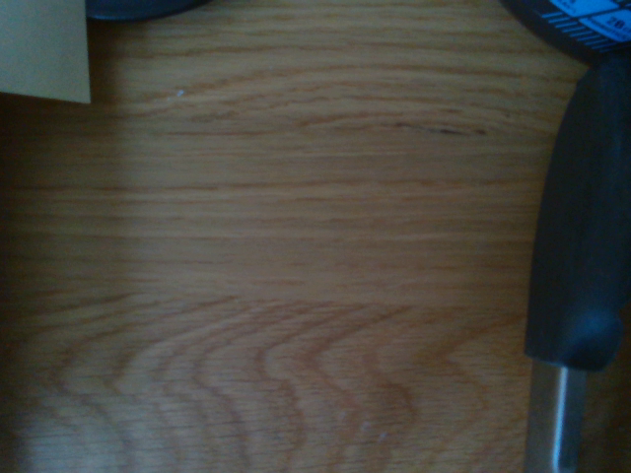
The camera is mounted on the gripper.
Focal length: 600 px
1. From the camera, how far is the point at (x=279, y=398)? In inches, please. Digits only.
6.2
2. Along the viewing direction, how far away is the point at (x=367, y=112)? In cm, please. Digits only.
16.2
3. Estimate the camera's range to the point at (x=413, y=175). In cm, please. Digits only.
16.1
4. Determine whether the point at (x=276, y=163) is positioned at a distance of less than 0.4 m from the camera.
Yes
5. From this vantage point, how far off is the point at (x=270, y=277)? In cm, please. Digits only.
16.0
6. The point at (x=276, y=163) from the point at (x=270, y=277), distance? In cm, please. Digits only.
3.1
